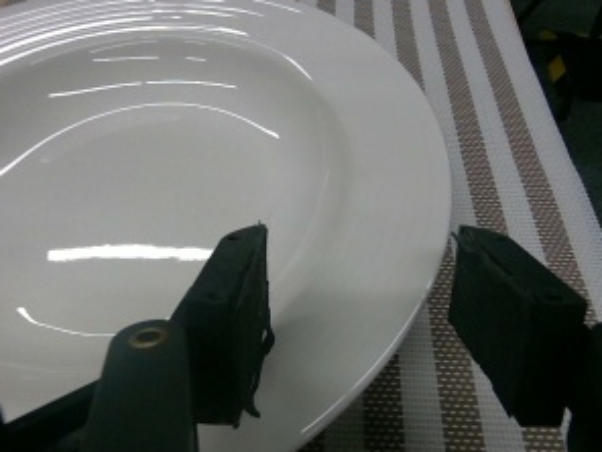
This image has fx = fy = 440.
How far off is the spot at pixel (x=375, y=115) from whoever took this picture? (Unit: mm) 155 mm
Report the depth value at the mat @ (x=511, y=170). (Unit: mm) 191 mm
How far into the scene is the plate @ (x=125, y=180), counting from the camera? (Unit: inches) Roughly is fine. 7 in
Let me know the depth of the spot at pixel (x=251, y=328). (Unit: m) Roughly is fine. 0.08 m
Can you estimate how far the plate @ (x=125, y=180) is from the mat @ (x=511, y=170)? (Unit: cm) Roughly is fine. 16 cm
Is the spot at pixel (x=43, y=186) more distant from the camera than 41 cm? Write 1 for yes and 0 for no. 0
